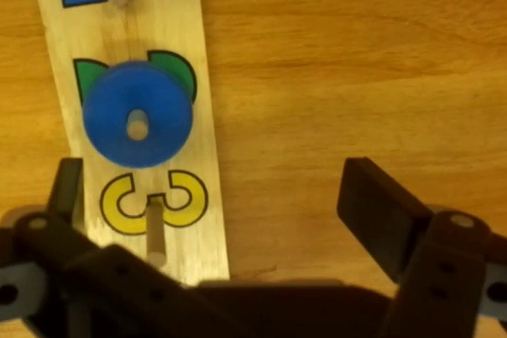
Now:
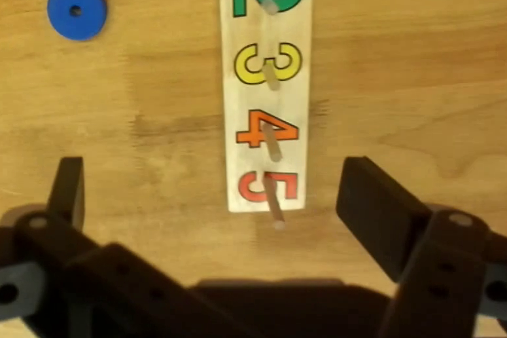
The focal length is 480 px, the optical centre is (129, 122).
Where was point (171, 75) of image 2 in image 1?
hidden
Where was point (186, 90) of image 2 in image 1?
hidden
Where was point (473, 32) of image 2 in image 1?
[483, 177]
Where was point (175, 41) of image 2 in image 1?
[31, 181]
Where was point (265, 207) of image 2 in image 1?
out of view
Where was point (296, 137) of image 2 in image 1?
hidden
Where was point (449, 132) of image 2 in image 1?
hidden
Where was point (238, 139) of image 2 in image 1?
hidden
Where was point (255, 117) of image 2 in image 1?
hidden
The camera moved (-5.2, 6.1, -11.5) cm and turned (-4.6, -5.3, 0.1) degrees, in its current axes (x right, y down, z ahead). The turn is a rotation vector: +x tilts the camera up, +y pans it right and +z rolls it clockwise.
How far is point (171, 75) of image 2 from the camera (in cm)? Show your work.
In image 1: hidden, so can't triangulate
Depth ~ 32.8 cm
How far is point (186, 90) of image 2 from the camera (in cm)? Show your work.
In image 1: hidden, so can't triangulate
Depth ~ 33.1 cm
